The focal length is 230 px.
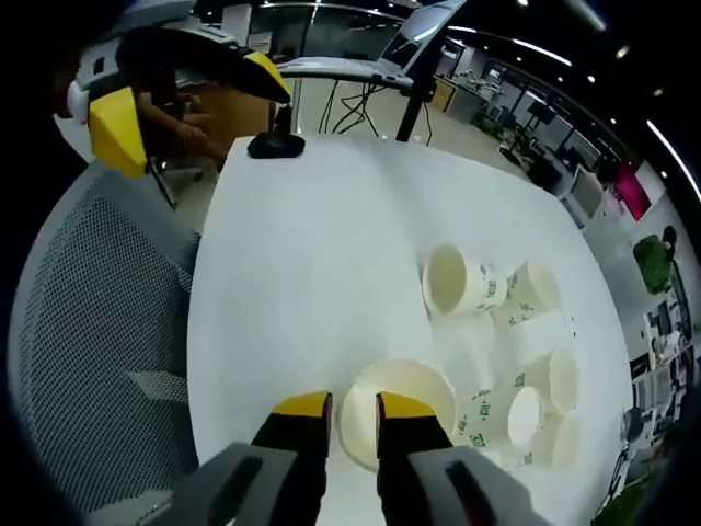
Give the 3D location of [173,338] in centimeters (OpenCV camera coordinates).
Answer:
(-18.6, 6.0, 18.2)

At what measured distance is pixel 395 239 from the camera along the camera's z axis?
0.933ft

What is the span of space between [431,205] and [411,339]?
0.227 meters

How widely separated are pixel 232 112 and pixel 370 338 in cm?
171.6

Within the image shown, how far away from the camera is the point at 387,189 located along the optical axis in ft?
1.106

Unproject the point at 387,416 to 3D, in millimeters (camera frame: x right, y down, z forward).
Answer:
(15, 57, 84)

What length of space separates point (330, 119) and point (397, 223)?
91.10 inches

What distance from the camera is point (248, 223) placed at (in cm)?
25.1

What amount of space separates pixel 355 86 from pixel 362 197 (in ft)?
14.225

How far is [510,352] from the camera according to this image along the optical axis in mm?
237

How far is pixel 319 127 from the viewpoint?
1.851 metres

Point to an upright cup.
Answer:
[367,403]

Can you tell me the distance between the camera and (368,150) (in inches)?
15.53

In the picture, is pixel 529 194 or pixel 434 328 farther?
pixel 529 194

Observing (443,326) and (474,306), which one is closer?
(474,306)

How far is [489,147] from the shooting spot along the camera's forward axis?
9.113ft

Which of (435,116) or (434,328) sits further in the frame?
(435,116)

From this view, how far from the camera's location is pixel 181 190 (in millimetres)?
1247
